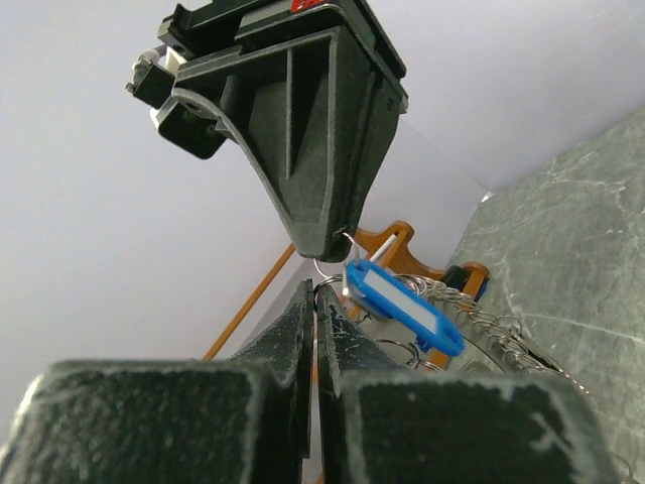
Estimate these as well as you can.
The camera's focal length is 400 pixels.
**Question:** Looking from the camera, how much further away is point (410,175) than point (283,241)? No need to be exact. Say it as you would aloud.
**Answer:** Sixteen centimetres

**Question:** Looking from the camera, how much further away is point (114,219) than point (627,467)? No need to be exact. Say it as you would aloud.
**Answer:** Thirty-eight centimetres

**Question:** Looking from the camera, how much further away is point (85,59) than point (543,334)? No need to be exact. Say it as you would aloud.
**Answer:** Twenty-seven centimetres

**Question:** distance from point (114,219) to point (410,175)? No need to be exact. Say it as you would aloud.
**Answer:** Sixty-three centimetres

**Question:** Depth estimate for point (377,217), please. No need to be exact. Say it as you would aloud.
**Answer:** Eighty-seven centimetres

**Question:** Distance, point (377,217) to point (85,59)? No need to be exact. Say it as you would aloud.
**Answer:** Sixty-five centimetres

